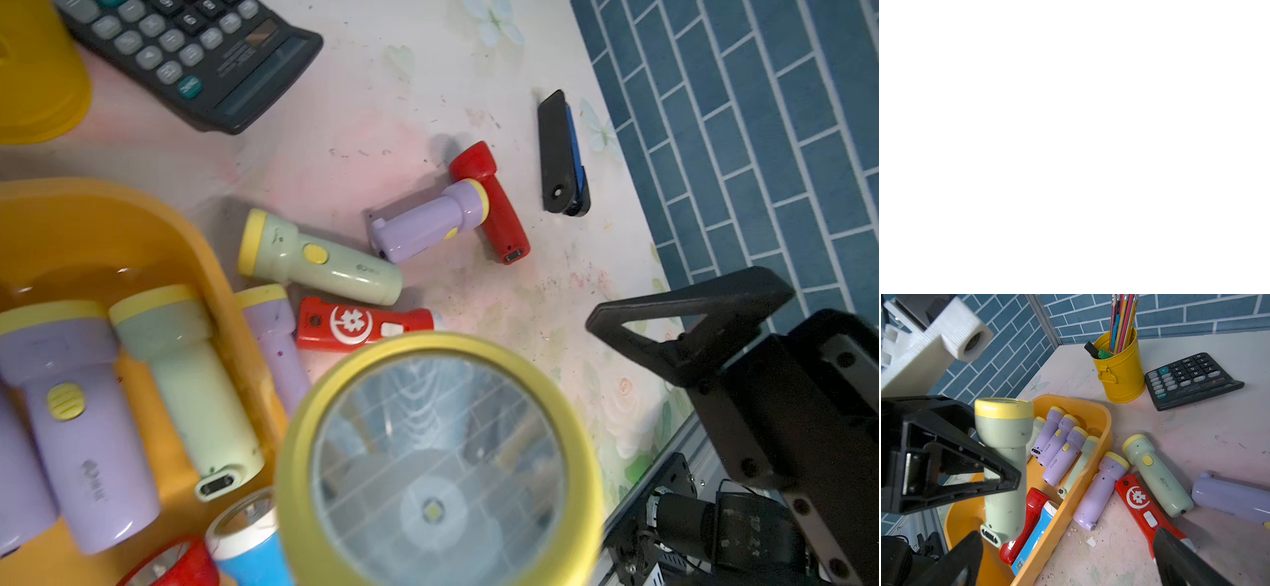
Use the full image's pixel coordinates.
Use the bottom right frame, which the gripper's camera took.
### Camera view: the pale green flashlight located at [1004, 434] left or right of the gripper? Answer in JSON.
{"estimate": "left"}

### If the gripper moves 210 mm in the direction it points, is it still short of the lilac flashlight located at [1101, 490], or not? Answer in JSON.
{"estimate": false}

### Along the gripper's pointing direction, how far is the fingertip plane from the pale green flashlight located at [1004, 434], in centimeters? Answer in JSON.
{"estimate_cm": 5.0}

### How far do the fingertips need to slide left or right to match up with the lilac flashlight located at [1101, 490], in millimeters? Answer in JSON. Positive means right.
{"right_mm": 60}

